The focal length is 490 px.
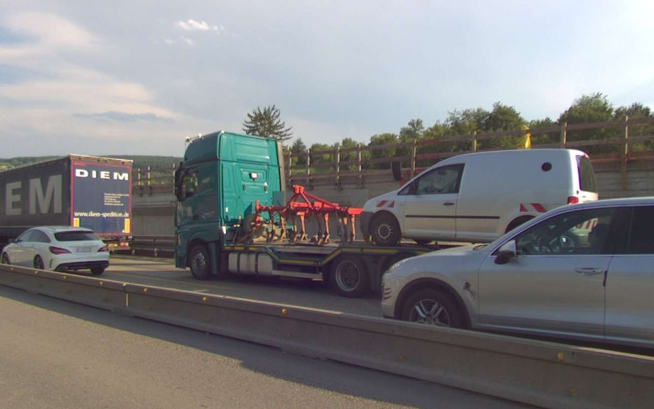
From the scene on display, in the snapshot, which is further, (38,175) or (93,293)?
(38,175)

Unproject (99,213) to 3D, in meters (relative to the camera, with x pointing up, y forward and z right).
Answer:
(-0.37, 19.16, -8.98)

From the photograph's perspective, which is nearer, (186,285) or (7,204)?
(186,285)

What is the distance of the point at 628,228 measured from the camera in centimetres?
474

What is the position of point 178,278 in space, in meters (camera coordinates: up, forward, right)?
(-2.02, 13.70, -4.18)

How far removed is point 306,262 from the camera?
1045 cm

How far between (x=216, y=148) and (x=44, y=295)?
5.04m

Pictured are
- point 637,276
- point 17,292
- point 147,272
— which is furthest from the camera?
point 147,272

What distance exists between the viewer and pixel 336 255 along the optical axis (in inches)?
388

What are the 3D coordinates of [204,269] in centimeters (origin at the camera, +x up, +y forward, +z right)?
(-164, 1271, -321)

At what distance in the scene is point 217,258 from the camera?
12368 mm

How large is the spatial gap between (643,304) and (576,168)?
152 inches

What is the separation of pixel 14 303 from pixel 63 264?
328 centimetres

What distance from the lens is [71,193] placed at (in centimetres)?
1839

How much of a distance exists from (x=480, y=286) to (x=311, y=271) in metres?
5.87

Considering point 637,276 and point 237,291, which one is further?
point 237,291

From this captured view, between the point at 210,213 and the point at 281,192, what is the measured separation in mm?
1883

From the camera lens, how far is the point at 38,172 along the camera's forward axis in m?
20.6

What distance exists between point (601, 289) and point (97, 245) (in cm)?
1230

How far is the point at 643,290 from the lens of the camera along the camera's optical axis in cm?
432

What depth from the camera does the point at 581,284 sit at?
460 centimetres

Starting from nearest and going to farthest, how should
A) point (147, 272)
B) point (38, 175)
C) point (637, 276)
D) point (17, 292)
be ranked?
1. point (637, 276)
2. point (17, 292)
3. point (147, 272)
4. point (38, 175)

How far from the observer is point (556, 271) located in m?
4.72
